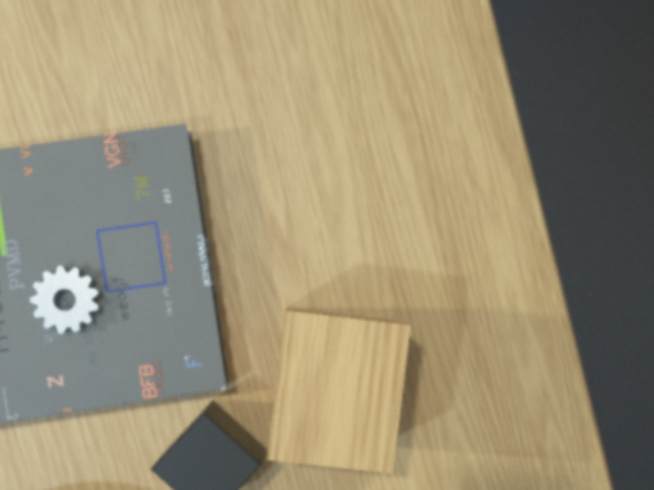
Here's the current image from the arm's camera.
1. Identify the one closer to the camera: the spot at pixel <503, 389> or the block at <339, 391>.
the block at <339, 391>
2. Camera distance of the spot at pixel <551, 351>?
400 millimeters
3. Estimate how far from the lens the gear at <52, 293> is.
363 millimeters
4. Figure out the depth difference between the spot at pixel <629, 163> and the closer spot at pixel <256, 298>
718 millimeters
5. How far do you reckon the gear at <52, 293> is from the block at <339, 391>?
153 millimeters
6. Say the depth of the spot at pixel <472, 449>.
395 millimeters
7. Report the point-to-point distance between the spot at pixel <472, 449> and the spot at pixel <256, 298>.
145 millimeters
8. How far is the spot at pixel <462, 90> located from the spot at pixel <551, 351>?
151 millimeters
